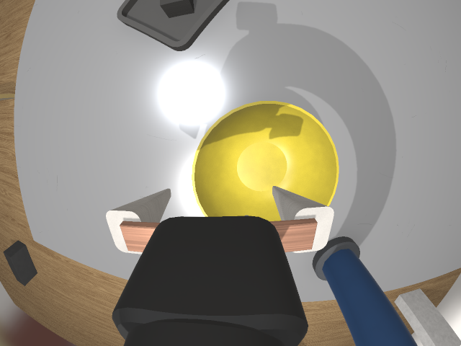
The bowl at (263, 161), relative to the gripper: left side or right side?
Right.

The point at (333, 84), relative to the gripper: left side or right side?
Right.

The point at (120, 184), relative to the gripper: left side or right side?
Left.

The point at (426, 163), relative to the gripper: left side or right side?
Right.

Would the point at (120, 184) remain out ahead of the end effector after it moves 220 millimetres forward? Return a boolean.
False

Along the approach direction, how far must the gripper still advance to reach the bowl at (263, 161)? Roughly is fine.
Approximately 9 centimetres.

